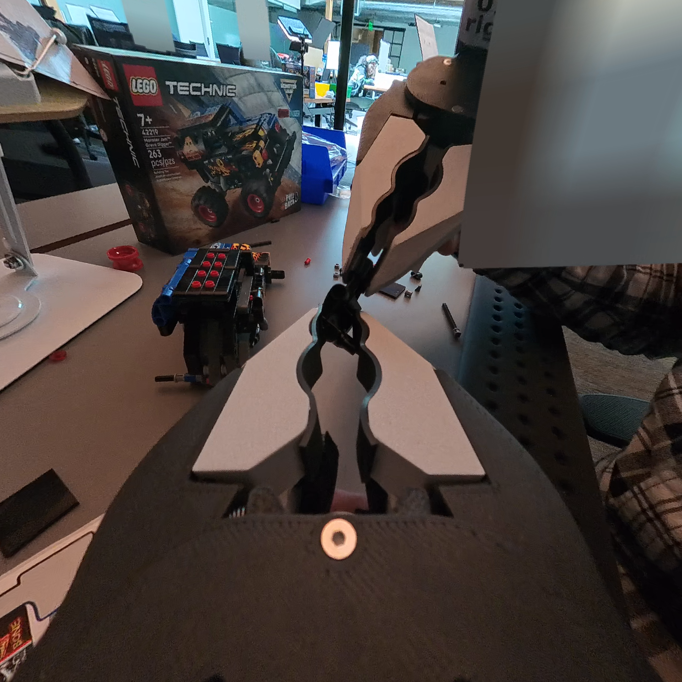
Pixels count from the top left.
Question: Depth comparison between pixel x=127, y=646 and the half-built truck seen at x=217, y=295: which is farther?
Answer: half-built truck seen at x=217, y=295

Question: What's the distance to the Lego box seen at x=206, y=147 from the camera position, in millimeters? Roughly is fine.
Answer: 348

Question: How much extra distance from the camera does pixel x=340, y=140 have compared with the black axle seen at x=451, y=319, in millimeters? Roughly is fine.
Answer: 325

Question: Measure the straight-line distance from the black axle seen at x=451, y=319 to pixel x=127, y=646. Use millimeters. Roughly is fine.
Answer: 338

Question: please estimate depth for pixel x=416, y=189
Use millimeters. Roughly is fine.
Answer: 180

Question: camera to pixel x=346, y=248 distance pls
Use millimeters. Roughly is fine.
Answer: 137

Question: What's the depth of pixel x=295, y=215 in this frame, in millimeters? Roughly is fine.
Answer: 527

